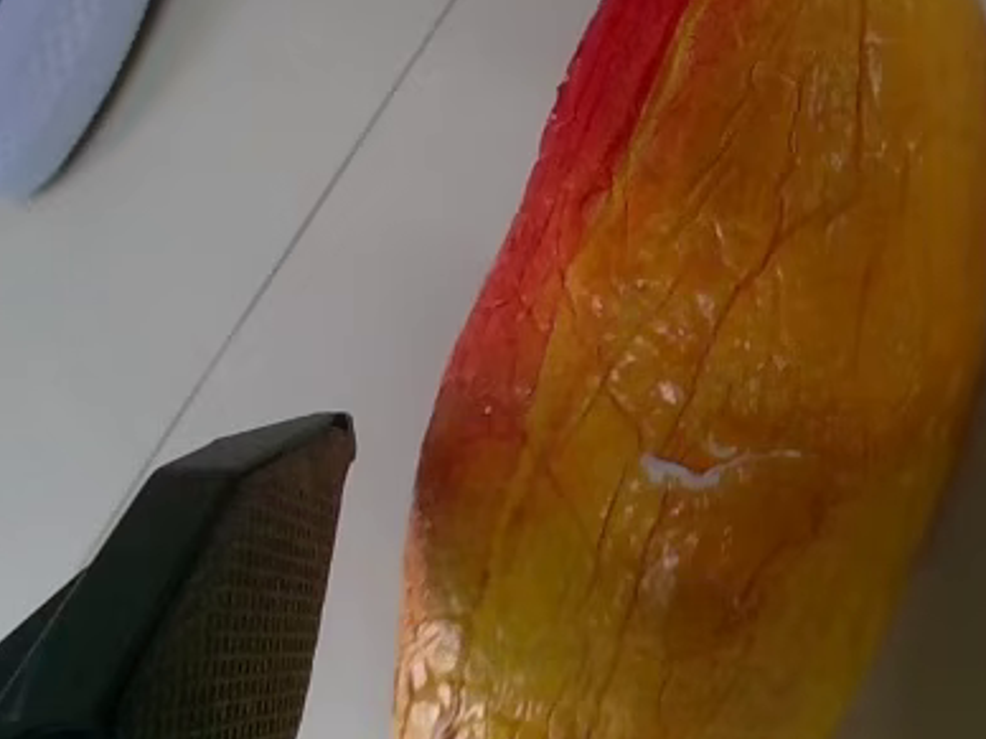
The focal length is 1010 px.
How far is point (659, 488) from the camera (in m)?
0.080
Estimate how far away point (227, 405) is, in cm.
19.5
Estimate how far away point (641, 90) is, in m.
0.084
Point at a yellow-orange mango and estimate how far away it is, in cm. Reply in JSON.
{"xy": [728, 377], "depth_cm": 8.0}
